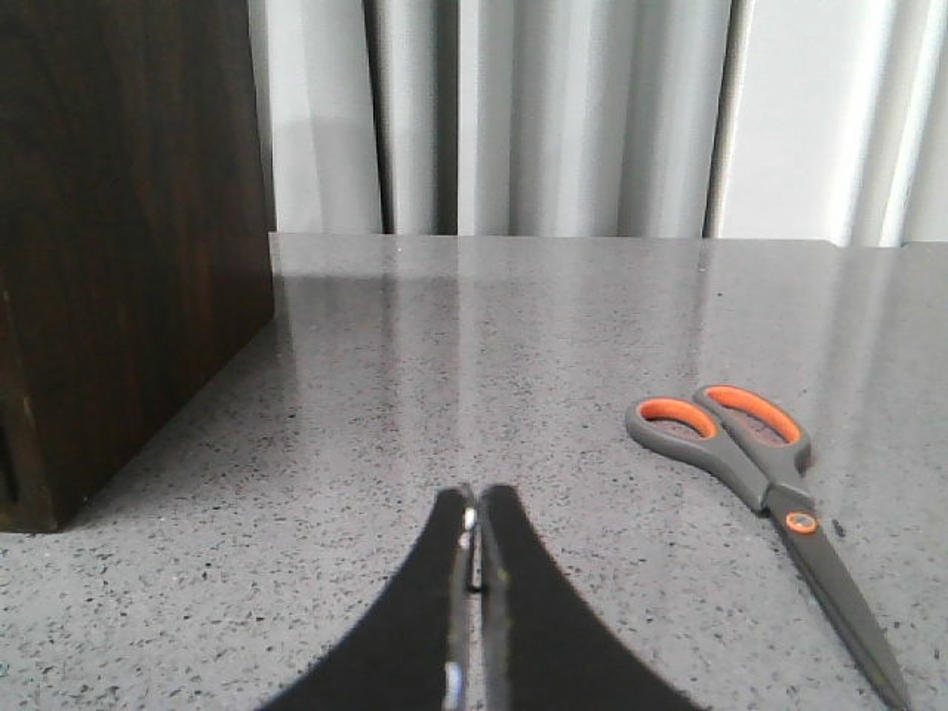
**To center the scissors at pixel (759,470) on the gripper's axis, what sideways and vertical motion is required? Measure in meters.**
The in-plane displacement from the gripper axis to the scissors at pixel (759,470) amounts to 0.118 m right and 0.087 m down.

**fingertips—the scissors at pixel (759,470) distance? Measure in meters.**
The scissors at pixel (759,470) sit 0.221 m from the gripper's fingertips.

